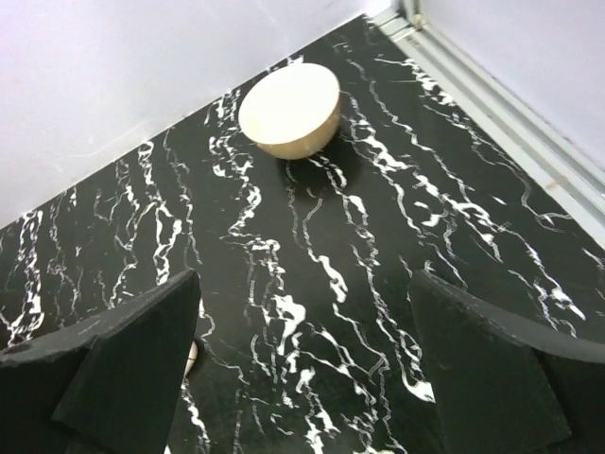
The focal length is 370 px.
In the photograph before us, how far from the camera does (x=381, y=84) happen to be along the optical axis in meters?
0.45

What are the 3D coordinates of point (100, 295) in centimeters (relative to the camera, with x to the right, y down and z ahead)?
(-25.1, 7.9, 44.9)

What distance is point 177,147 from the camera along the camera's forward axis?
20.87 inches

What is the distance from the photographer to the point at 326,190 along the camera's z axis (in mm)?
409

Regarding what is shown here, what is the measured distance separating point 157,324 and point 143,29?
1.503ft

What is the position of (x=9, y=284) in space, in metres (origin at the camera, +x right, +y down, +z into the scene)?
(-0.417, 0.075, 0.515)

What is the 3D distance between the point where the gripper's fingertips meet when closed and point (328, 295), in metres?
0.21

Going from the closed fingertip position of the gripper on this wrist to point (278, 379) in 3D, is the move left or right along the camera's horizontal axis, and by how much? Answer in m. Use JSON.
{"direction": "left", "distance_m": 0.023}

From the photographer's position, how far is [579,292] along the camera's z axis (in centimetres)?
28.5

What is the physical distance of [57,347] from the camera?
7.6 cm

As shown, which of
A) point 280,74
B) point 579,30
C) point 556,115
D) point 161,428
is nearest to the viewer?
point 161,428

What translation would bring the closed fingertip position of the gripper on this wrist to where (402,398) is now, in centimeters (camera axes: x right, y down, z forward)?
(7.8, 11.4, 14.3)

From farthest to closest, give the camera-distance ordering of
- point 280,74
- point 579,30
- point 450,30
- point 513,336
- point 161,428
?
point 450,30 > point 280,74 > point 579,30 > point 161,428 > point 513,336

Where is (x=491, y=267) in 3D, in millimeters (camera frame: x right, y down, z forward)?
(159, 31, 316)

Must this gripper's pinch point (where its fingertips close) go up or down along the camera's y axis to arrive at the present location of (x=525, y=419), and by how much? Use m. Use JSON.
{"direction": "down", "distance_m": 0.017}

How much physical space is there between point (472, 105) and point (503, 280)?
0.653 ft

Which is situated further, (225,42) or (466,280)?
(225,42)

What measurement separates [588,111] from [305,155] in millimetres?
265

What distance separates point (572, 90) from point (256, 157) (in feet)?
1.10

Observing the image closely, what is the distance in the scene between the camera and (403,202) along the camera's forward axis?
371 mm

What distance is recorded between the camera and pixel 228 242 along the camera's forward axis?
0.42 metres

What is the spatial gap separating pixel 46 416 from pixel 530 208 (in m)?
0.36

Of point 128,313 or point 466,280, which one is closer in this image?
point 128,313

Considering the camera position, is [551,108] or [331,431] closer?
[331,431]

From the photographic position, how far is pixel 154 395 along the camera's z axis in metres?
0.11

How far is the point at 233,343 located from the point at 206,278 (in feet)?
0.28

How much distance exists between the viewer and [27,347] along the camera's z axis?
7.8 centimetres
